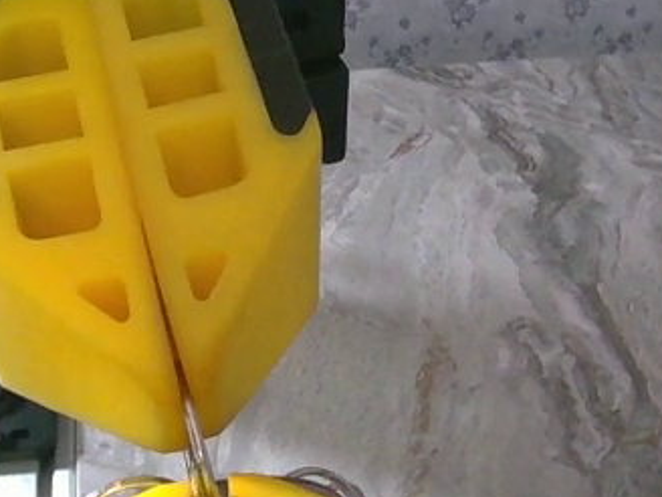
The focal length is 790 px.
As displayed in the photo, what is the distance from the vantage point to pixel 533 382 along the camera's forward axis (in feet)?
1.58

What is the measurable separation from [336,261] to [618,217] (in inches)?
8.36

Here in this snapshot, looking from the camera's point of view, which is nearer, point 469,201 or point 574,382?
point 574,382

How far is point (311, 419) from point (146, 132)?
1.193ft

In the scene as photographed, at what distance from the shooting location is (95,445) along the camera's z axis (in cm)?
41.4

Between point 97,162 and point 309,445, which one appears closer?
point 97,162

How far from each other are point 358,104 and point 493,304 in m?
0.23

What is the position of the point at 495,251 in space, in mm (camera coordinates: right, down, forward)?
(110, 2, 559)

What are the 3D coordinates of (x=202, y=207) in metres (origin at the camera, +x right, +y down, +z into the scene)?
(-0.015, -0.005, 0.094)

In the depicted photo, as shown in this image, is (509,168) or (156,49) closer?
(156,49)

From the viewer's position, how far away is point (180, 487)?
87mm

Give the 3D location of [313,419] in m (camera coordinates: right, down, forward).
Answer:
(-0.010, 0.094, 0.444)

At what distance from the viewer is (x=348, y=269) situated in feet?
1.74

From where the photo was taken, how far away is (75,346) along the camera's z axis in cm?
8.8

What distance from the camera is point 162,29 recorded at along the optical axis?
0.11 meters

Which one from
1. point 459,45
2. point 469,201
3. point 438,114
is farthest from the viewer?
point 459,45

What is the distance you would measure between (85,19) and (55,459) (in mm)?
353

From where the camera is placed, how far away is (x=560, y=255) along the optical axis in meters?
0.56

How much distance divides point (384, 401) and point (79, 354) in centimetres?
38.2

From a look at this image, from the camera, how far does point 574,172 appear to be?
631mm

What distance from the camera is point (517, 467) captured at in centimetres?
43.9

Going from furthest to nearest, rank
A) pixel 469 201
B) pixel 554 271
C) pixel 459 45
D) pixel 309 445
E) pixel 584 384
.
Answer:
pixel 459 45 → pixel 469 201 → pixel 554 271 → pixel 584 384 → pixel 309 445

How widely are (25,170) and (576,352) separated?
1.486ft
